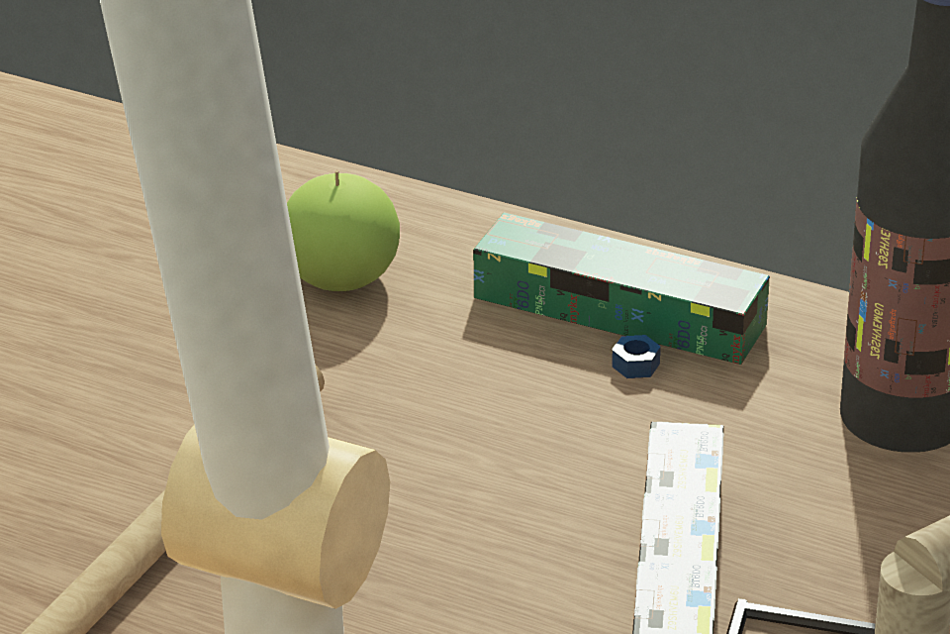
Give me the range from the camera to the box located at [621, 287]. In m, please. 1.75
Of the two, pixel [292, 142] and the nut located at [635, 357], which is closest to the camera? nut located at [635, 357]
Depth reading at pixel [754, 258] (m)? 3.50
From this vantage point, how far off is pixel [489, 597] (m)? 1.57
